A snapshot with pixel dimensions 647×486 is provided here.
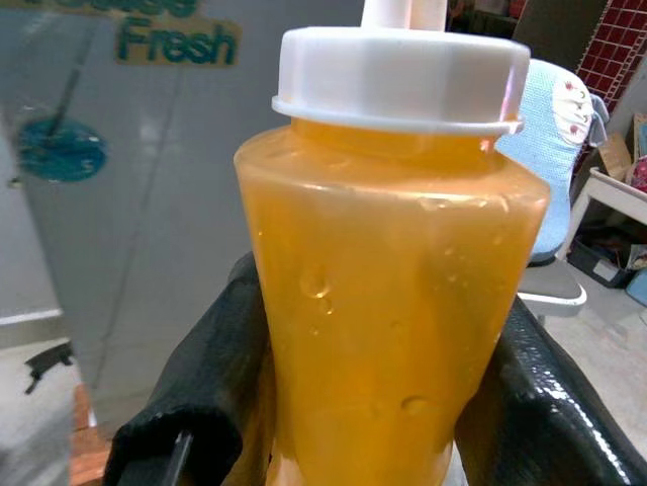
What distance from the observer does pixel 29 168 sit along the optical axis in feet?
1.324

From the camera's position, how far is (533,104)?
897 mm

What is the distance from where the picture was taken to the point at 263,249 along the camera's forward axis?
0.196 feet

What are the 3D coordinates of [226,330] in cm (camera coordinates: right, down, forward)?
(-1.4, 1.4, 6.1)

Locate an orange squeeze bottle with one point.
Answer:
[389, 295]

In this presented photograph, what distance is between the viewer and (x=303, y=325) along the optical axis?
61mm

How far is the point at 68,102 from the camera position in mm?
385

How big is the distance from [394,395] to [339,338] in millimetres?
12

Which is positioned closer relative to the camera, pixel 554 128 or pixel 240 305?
pixel 240 305

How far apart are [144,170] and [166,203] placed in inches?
1.83

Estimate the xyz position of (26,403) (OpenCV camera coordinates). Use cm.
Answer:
(-66.5, 37.1, 91.5)

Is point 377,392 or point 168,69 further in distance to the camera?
point 168,69

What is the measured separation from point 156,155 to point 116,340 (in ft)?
0.926

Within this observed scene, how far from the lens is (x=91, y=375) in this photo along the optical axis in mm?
588

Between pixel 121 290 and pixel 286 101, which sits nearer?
pixel 286 101

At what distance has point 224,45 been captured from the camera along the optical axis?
41.1cm

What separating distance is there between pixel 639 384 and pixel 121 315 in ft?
4.579

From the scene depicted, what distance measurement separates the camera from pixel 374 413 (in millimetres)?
63
